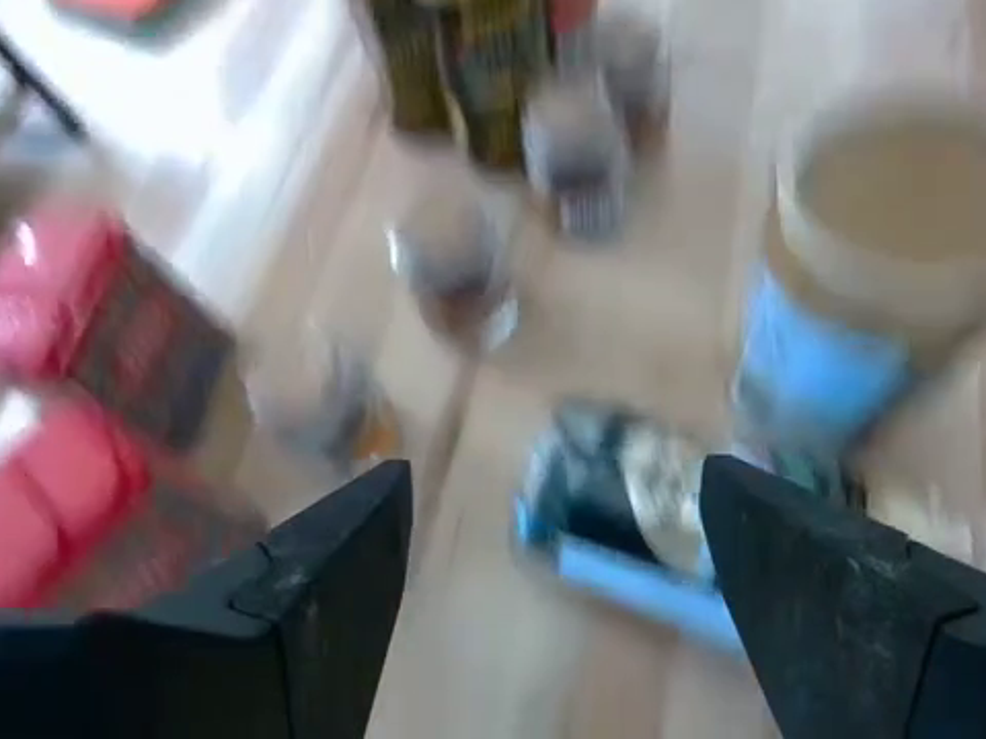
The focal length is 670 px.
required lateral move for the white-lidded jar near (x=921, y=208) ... right
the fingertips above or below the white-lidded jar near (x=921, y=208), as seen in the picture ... below
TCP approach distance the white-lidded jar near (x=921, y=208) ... 4.9 cm
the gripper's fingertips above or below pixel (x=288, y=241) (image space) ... below
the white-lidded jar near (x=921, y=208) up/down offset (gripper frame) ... up: 4.1 cm
